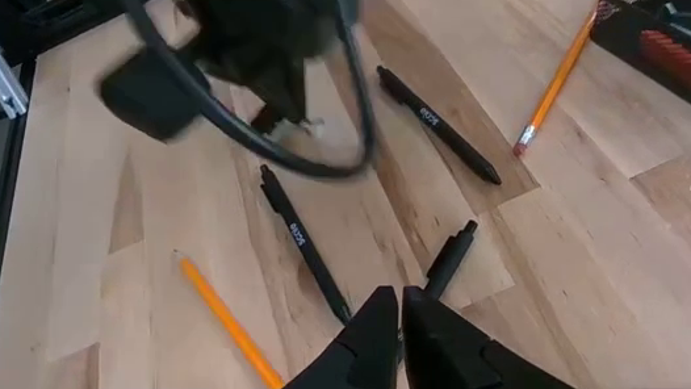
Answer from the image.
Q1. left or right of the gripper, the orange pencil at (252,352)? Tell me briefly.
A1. Easy: left.

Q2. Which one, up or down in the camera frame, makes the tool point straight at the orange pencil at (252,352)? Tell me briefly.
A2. Down.

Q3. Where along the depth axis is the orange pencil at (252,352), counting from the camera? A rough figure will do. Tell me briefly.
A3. I'd estimate 25 cm.

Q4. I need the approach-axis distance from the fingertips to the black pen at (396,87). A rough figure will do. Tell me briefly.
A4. I'd say 24 cm.

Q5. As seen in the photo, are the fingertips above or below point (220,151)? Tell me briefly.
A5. The fingertips appear below point (220,151) in the photo.

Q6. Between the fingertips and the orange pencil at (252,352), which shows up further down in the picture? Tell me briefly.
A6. In the picture, the orange pencil at (252,352) appears further down.

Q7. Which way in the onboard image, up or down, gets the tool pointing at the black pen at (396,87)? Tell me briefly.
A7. Up, toward the black pen at (396,87).

